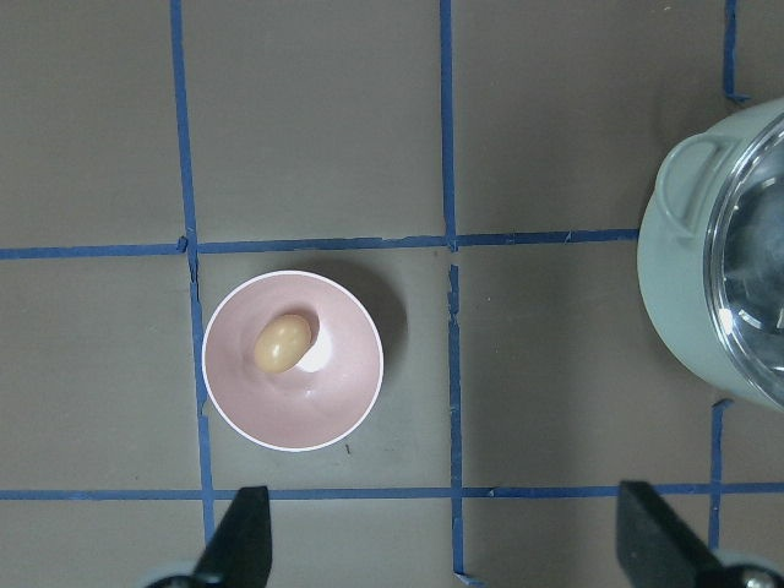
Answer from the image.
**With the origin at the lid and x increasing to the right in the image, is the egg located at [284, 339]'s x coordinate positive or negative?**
negative

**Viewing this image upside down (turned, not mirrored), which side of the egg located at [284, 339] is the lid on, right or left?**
left

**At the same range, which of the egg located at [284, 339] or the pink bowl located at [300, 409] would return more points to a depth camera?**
the pink bowl

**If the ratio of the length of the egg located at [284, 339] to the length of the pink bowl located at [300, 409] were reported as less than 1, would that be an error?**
no

